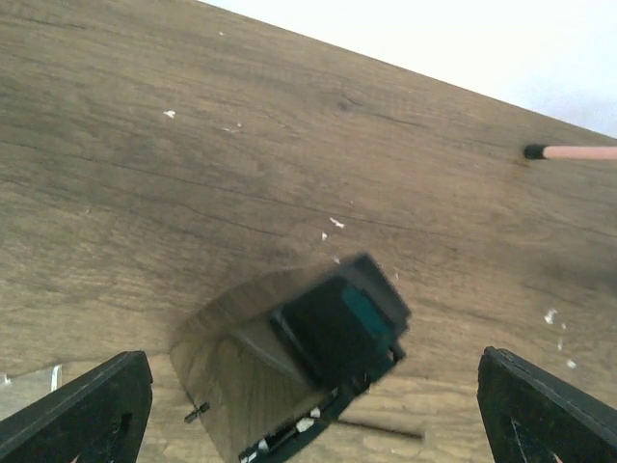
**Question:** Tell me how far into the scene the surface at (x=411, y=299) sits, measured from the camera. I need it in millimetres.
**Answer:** I'd estimate 338 mm.

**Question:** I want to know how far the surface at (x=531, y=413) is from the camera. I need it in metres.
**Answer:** It's 0.07 m away.

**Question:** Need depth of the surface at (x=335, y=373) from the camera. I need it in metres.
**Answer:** 0.10 m.

